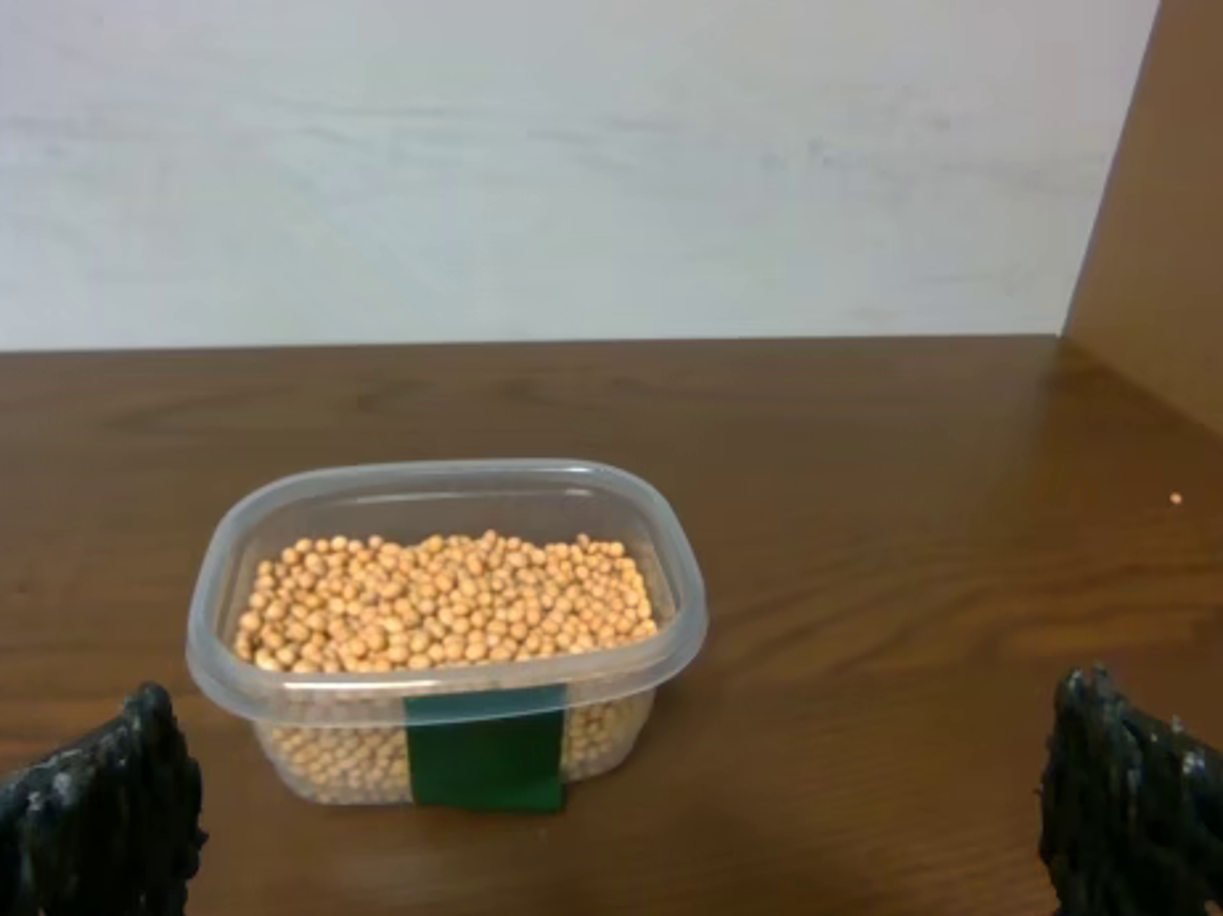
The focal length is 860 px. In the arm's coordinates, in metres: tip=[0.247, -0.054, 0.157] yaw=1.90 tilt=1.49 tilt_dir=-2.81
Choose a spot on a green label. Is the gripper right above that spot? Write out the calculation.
Green label: pixel (485, 763)
Where the gripper would land: below the picture
Error right in the picture ≈ -0.032 m
Error up in the picture ≈ 0.119 m
Picture right, in the arm's axes = (cos(yaw), sin(yaw)) = (cos(1.90), sin(1.90)) = (-0.323, 0.946)
Picture up, in the arm's axes = (-sin(yaw), cos(yaw)) = (-0.946, -0.323)
Move = error right × picture right + error up × picture up = -0.032 × (-0.323, 0.946) + 0.119 × (-0.946, -0.323) = (-0.102, -0.069) m
New position = tip + move = (0.247, -0.054) + (-0.102, -0.069) = (0.145, -0.123) m
Length of the move = √((-0.102)² + (-0.069)²) = 0.123 m
Lined up (within 0.02 m)? 0.123 ≥ 0.02, so no
